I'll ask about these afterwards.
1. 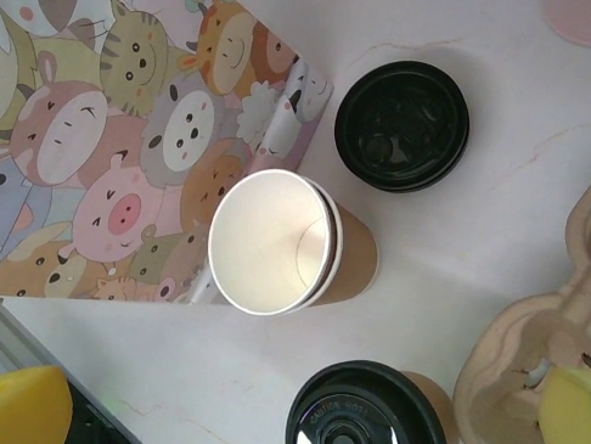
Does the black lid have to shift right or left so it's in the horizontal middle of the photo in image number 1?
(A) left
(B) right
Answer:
A
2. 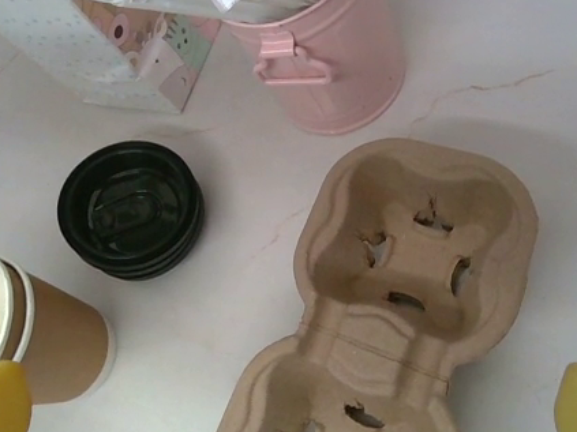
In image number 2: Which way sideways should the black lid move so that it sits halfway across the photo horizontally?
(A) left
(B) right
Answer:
B
